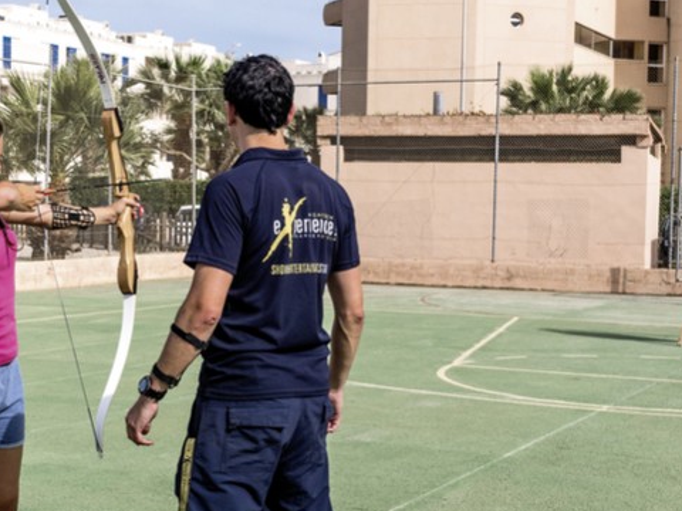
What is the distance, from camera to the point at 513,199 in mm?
30065

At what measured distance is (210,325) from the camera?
418 cm

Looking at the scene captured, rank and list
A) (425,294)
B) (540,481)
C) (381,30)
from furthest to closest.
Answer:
1. (381,30)
2. (425,294)
3. (540,481)

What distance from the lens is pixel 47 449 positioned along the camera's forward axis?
9.52 m

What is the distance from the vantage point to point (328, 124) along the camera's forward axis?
31.3 metres

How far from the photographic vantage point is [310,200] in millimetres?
4362

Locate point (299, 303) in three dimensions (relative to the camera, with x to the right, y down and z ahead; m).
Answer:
(-0.14, 0.15, 4.31)

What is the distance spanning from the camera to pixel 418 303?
24.3 metres

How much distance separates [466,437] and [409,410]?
1.37 meters

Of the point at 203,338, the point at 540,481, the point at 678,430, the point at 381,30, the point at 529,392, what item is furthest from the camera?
the point at 381,30

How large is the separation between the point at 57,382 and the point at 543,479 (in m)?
5.95

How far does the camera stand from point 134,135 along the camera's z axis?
158 ft

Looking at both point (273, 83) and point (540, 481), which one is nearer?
point (273, 83)

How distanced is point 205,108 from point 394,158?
53.5 ft

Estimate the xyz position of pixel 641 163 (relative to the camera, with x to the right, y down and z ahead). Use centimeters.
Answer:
(642, -196, 2925)

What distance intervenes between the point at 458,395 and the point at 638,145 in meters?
17.9

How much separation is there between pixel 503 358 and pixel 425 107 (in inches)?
1601

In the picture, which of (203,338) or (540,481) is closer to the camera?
(203,338)

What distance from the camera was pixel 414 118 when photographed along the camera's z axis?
31.0 meters

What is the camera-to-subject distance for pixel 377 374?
559 inches

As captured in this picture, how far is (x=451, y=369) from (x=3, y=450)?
33.1 feet

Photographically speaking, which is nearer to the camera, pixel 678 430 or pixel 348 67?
pixel 678 430

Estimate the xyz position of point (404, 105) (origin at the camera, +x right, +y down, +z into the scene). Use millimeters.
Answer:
(2263, -5435, 48923)
